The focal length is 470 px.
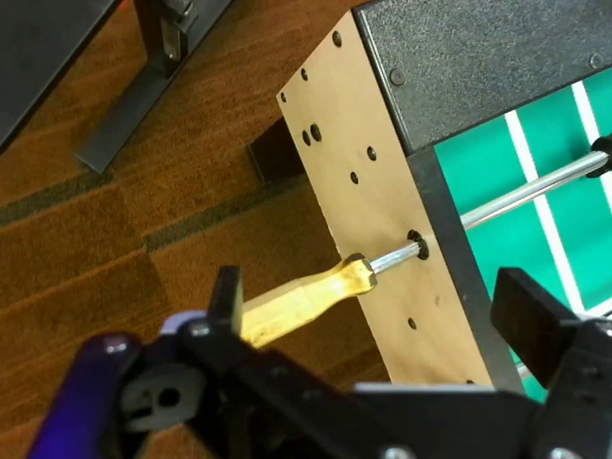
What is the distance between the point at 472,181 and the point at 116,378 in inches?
19.11

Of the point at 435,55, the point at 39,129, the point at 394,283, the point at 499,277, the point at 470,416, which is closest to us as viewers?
the point at 470,416

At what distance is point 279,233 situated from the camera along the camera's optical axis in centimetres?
128.8

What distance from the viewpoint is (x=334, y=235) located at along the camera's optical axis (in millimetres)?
661

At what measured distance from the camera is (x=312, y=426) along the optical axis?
0.255 feet

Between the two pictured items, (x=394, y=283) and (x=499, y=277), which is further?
(x=394, y=283)

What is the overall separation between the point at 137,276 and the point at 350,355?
2.108ft

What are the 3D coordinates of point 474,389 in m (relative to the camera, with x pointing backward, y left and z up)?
(-0.100, -0.035, -0.034)

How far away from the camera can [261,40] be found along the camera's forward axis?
124.6 cm

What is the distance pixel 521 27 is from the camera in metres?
0.39

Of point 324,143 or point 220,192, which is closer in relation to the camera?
point 324,143

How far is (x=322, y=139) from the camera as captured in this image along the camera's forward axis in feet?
1.76

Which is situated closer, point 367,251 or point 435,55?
point 435,55

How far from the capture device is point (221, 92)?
4.022 feet

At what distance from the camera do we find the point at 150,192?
3.925ft

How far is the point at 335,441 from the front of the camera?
0.238ft

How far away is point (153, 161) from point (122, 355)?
116.8cm

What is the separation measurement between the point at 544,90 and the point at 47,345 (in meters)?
1.22

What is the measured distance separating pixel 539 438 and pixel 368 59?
1.071ft

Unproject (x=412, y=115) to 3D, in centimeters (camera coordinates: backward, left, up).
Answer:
(-36.5, -8.1, 8.8)

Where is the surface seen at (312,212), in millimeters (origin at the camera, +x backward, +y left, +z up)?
(-1309, -17, 47)

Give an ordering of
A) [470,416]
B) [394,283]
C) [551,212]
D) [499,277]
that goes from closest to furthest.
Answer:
[470,416], [499,277], [394,283], [551,212]

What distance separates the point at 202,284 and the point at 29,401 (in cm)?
53.0
